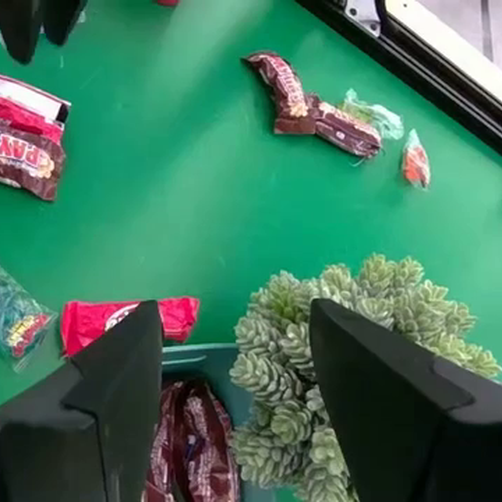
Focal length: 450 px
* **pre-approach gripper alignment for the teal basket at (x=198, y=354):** 0.6 cm left, 8.5 cm down
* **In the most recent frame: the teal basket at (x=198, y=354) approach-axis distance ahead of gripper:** 11.4 cm
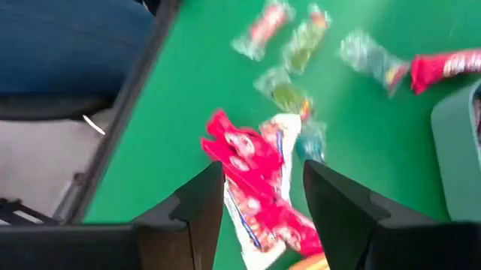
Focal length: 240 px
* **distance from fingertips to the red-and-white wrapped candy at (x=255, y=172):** 12.1 cm
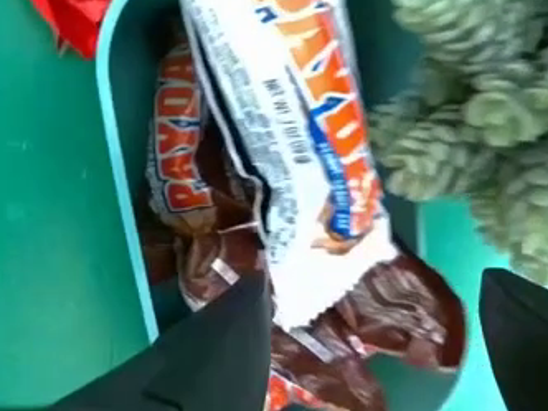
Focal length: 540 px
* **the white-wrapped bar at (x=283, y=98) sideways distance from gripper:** 1.9 cm left
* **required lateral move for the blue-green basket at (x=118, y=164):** Left
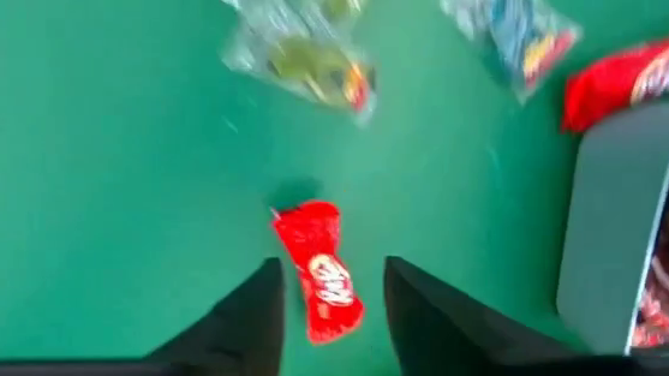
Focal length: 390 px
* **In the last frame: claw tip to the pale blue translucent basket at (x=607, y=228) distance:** 16.7 cm
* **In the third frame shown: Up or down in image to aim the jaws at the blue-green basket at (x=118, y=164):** Up
